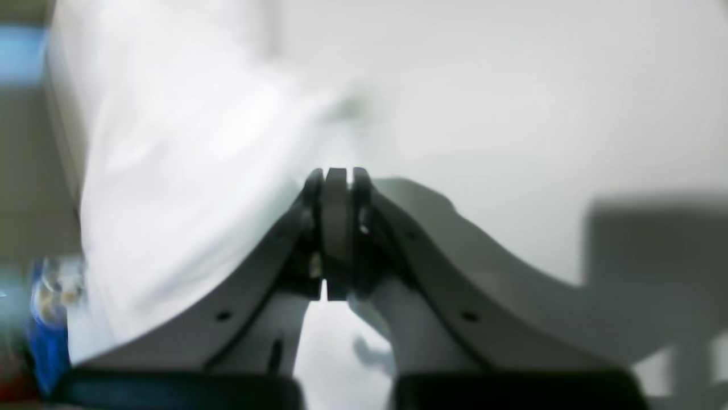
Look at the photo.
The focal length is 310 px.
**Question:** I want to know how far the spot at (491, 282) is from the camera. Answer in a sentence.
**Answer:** The depth of the spot at (491, 282) is 13.4 cm.

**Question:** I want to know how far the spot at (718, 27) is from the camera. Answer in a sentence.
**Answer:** The depth of the spot at (718, 27) is 8.9 cm.

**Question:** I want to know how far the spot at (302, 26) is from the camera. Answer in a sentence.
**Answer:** The depth of the spot at (302, 26) is 18.6 cm.

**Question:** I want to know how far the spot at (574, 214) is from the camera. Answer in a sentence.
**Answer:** The depth of the spot at (574, 214) is 11.4 cm.

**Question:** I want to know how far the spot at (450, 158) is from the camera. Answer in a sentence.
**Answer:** The depth of the spot at (450, 158) is 14.1 cm.

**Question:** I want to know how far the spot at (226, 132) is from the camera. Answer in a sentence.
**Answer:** The depth of the spot at (226, 132) is 22.9 cm.

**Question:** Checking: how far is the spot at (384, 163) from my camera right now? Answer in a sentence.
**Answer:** The camera's distance to the spot at (384, 163) comes out to 16.2 cm.

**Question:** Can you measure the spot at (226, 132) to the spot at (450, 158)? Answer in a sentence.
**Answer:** The segment joining the spot at (226, 132) and the spot at (450, 158) has a length of 16.8 cm.

